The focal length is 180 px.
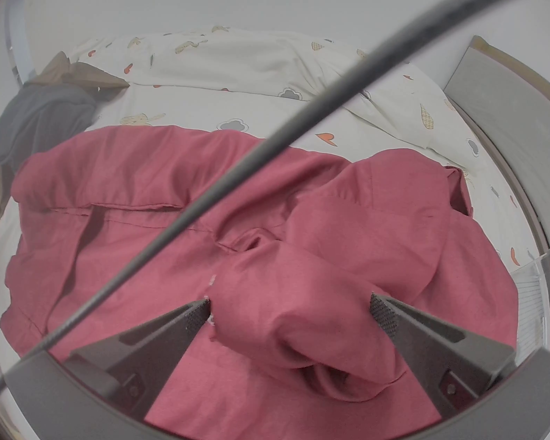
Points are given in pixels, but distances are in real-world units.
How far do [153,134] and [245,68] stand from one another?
255 mm

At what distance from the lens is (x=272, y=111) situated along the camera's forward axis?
28.3 cm

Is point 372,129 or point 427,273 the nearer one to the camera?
point 427,273

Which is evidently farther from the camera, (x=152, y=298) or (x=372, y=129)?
(x=372, y=129)

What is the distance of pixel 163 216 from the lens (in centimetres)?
16.4

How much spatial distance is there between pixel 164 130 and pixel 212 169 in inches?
3.86

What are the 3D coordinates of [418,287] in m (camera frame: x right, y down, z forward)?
(0.118, 0.059, 0.119)

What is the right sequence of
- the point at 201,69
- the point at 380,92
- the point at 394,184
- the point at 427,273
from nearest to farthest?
the point at 427,273 < the point at 394,184 < the point at 380,92 < the point at 201,69

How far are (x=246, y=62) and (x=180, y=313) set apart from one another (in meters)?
0.428

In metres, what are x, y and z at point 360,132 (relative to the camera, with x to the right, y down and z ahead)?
(0.147, -0.152, 0.272)

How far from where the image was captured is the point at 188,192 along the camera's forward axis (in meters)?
0.164

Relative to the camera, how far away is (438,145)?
25.0 cm

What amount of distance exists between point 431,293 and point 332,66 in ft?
1.295

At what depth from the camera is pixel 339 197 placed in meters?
0.161

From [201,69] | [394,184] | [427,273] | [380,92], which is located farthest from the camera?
[201,69]

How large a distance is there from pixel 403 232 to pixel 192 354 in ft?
0.658

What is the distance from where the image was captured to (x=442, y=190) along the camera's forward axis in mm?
151

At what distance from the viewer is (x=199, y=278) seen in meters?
0.141

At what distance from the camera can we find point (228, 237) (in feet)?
0.489

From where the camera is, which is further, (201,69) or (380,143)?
(201,69)

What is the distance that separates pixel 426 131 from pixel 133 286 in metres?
0.464

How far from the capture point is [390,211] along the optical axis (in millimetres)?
155

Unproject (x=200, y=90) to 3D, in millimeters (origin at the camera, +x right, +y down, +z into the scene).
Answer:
(-163, -271, 318)
